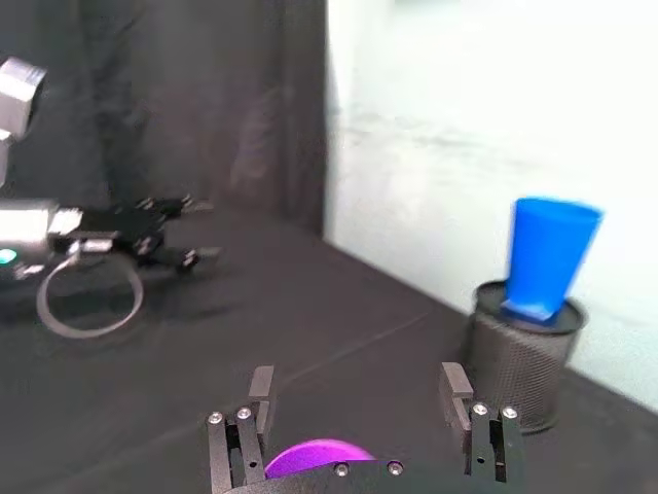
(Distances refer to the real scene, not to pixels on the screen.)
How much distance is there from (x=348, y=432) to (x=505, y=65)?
635 mm

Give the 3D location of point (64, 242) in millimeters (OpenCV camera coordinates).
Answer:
(-245, -5, 373)

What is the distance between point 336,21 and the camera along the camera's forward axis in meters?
0.96

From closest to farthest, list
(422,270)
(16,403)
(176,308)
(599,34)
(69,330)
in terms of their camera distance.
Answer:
1. (16,403)
2. (69,330)
3. (176,308)
4. (599,34)
5. (422,270)

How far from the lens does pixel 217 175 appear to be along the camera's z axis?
90.7cm

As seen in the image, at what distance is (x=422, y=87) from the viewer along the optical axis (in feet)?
2.70

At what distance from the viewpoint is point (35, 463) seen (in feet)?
0.92

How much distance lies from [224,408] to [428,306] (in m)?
0.28

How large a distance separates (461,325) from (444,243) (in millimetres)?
400

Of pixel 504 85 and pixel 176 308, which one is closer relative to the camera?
pixel 176 308

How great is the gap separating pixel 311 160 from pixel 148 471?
81.5 cm

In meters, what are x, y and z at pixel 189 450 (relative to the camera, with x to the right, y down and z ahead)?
(-0.102, 0.149, 0.296)

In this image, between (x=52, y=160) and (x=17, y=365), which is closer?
(x=17, y=365)

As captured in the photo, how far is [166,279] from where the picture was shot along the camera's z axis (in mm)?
549

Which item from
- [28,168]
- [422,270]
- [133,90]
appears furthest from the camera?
[422,270]

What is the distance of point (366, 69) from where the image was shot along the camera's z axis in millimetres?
943

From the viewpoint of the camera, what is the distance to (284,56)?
0.88 metres

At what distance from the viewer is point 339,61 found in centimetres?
100.1

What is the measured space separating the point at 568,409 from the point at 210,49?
2.735 ft

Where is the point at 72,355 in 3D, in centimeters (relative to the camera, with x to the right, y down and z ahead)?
(-24.8, 10.5, 38.9)

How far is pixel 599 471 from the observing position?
0.29 meters

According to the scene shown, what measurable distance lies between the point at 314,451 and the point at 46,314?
29.0 centimetres

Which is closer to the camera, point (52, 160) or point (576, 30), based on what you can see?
point (576, 30)
